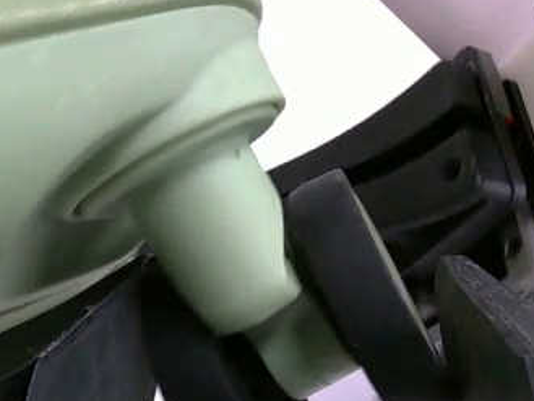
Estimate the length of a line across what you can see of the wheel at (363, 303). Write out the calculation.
True size ~ 1.6 cm
Edges: (331, 321), (402, 283)
Apparent size = sqrt((402 - 331)**2 + (321 - 283)**2) = 81 px
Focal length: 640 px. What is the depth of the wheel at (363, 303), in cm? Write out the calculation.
Distance from the camera = focal length * true size / apparent size = 640 * 1.6 / 81 = 12.6 cm
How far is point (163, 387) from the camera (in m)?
0.125
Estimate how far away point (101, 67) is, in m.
0.091
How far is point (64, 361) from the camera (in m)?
0.089
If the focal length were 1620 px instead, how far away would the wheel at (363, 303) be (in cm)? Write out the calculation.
Distance from the camera = focal length * true size / apparent size = 1620 * 1.6 / 81 = 32.0 cm
